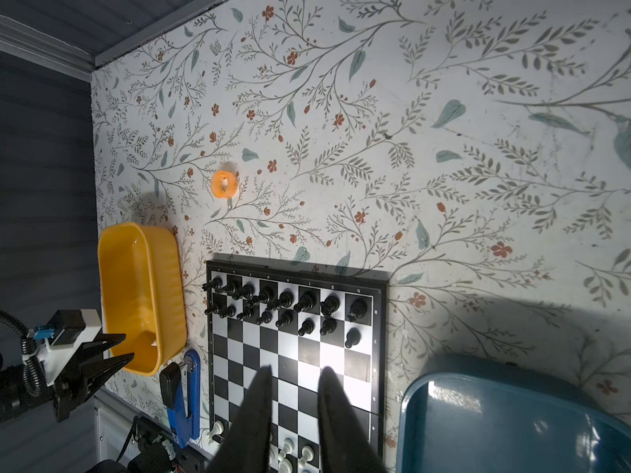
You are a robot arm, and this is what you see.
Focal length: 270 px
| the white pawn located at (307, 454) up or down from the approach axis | down |
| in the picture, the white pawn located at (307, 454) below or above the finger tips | below |
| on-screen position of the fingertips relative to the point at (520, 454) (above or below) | above |
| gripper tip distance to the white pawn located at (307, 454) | 33.4 cm |
